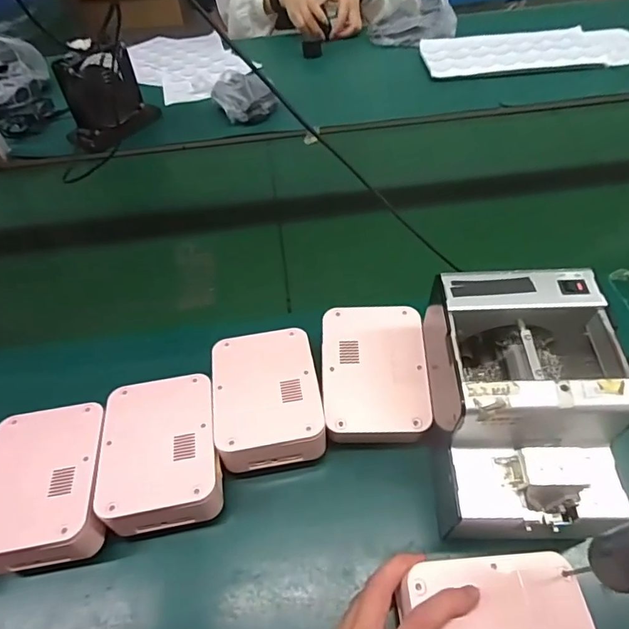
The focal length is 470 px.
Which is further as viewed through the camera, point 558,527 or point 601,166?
point 601,166

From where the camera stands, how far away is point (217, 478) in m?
0.41

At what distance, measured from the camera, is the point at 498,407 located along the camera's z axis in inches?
12.82

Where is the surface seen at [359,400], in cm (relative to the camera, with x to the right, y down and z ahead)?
(4.1, 7.9, 43.8)

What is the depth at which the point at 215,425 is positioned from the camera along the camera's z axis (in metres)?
0.42

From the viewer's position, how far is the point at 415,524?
421 millimetres

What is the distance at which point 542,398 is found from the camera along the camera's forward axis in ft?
1.07

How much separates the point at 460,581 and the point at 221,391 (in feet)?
0.81

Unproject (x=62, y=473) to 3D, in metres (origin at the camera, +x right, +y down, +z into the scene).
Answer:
(-0.214, 0.135, 0.402)

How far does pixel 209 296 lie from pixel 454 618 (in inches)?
16.86

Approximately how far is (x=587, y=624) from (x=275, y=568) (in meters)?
0.24

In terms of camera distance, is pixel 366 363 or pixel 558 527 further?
pixel 366 363

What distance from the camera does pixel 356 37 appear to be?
3.427 feet

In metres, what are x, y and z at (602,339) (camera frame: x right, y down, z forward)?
(0.219, 0.019, 0.362)

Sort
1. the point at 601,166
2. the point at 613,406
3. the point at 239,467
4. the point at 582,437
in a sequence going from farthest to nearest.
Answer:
the point at 601,166 > the point at 239,467 > the point at 582,437 > the point at 613,406

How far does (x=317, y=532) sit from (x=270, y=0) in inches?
44.67

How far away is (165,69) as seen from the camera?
0.98 m

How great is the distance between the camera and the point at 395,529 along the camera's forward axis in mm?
421

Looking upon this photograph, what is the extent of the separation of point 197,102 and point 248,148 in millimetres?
182

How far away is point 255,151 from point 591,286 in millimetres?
584

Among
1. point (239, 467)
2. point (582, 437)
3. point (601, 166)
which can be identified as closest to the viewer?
point (582, 437)

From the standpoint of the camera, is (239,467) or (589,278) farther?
(239,467)

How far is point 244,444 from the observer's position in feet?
1.33
